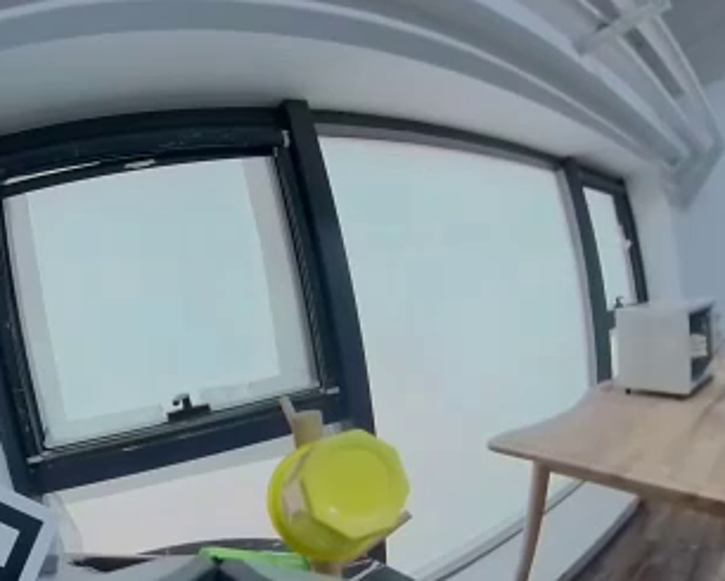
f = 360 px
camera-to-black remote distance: not in frame
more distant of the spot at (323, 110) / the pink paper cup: no pink paper cup visible
